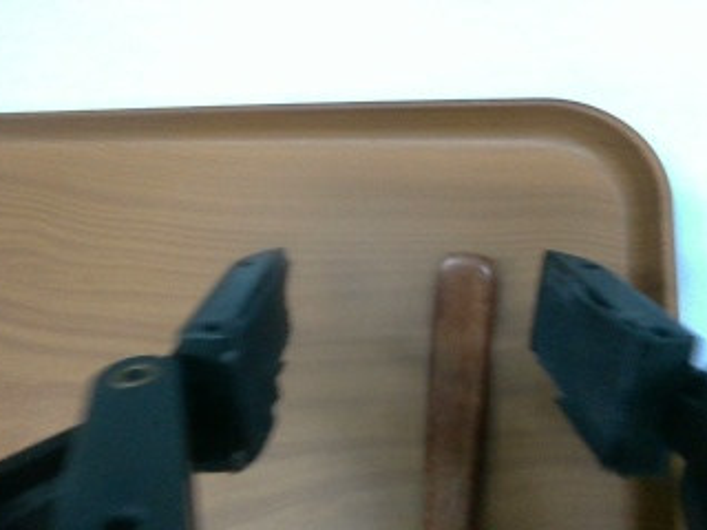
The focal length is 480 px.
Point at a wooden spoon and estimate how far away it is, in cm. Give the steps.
Position in the image: (460, 387)
Edges: (426, 390), (490, 395)
Size in the image = √((490 − 426)² + (395 − 390)²) = 64 px
Physical size ≈ 1.7 cm
Distance = focal length × physical size / size in the image = 480 × 1.7 / 64 = 12.8 cm
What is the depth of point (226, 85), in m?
0.206
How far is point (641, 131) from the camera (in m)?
0.152
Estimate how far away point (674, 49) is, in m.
0.160
